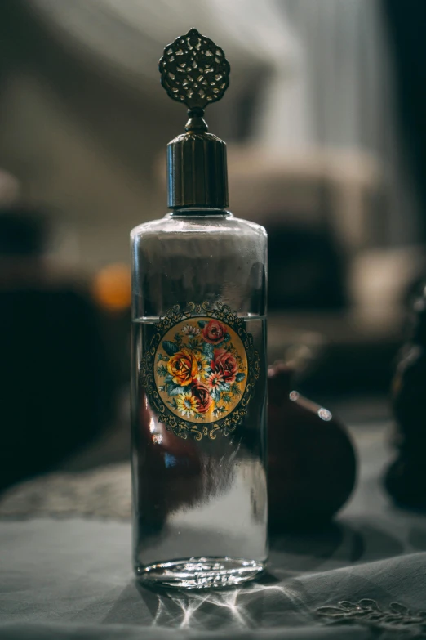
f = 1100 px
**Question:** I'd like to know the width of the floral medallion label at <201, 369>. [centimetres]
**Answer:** 5.2 centimetres

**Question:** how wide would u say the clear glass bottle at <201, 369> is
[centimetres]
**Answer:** 6.1 centimetres

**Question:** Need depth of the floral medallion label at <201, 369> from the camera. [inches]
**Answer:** 19.2 inches

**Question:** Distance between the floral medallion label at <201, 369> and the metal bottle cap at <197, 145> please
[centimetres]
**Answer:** 10.1 centimetres

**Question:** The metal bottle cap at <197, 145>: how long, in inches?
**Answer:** 3.2 inches

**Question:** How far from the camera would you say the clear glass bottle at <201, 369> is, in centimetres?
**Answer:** 48.9 centimetres

